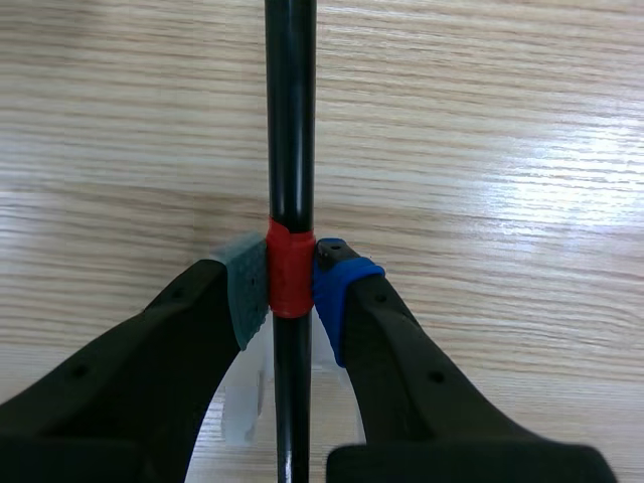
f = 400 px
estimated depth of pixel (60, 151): 15cm
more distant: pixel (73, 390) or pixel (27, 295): pixel (27, 295)
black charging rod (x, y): (292, 122)
